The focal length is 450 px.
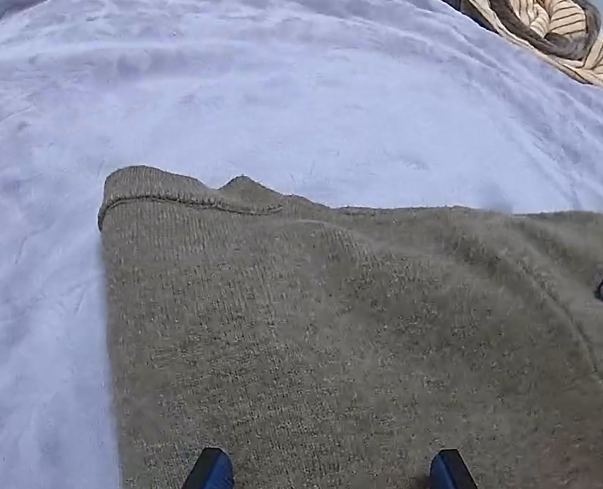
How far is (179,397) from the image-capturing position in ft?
0.421

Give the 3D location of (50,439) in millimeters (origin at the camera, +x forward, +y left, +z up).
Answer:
(137, 95, -66)

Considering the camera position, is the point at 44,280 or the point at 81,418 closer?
the point at 81,418

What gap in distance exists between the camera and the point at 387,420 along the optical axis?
129mm

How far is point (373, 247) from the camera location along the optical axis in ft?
0.584

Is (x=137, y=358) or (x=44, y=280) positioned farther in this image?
(x=44, y=280)

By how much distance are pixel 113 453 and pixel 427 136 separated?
31.7 cm

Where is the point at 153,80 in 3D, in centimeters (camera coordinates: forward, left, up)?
(31.8, 11.2, 13.0)

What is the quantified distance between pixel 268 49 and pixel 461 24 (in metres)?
0.342

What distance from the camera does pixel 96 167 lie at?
0.805ft

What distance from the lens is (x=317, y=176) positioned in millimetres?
278

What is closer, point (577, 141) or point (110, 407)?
point (110, 407)

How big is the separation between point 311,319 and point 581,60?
77.6cm

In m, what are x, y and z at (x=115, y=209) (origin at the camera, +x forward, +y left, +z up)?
(0.187, 0.081, 0.018)

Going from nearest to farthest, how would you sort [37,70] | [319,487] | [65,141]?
[319,487]
[65,141]
[37,70]

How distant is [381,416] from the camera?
130 millimetres

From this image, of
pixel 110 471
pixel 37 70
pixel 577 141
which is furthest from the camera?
pixel 577 141

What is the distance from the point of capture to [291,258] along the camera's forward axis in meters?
0.170

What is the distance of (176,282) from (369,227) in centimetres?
8.7

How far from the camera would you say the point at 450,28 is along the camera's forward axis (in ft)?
1.755

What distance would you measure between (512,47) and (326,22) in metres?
0.304

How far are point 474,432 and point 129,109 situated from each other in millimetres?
285

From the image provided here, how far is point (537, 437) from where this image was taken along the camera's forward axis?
13.1cm
